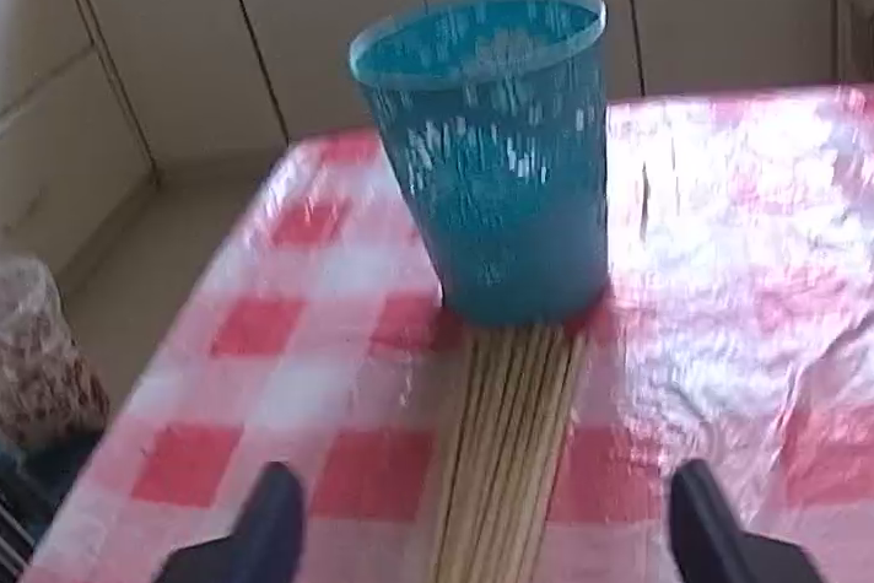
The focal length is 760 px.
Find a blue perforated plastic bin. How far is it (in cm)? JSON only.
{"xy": [487, 98], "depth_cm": 31.2}
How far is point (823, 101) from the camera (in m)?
0.546
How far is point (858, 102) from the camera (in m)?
0.534
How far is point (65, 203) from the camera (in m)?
1.397
